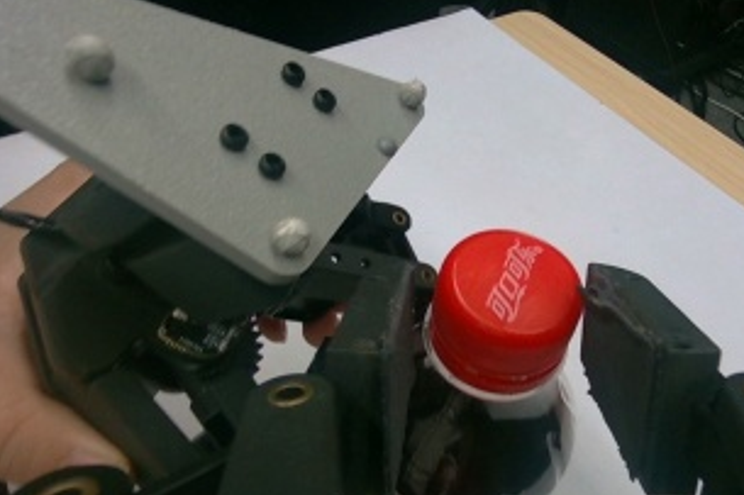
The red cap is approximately 1 in in width.
